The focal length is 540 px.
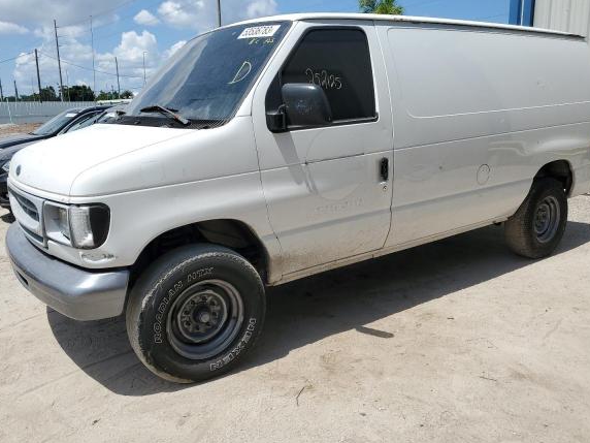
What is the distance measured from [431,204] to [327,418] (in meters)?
2.02

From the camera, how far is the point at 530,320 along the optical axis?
4.15 metres

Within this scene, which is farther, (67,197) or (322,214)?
(322,214)

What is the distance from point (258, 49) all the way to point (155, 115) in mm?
842

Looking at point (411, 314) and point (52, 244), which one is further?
point (411, 314)

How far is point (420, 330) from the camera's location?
4.02m

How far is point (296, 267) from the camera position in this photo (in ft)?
12.3

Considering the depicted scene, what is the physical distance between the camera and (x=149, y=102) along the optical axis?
4009 millimetres

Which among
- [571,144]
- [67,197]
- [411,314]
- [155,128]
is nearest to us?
[67,197]

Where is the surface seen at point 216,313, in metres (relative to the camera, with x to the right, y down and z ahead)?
(-0.50, 0.58, 3.46)

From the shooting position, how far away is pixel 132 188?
9.69ft

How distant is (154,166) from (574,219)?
6175 mm

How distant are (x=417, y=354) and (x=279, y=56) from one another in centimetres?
217

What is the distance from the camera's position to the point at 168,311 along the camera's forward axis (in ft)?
10.3

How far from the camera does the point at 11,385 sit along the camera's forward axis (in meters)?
3.44

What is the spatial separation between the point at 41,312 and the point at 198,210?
2.25m

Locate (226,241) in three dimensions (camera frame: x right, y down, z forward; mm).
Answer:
(-461, 131, 3639)

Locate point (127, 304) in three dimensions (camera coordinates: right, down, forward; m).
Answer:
(-1.01, 0.50, 3.28)

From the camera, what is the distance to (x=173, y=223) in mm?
3096

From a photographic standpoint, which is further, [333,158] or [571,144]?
[571,144]

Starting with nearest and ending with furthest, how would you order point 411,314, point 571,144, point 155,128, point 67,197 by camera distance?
point 67,197 < point 155,128 < point 411,314 < point 571,144

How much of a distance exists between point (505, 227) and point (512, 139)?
3.55 ft

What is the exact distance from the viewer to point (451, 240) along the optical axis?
644cm
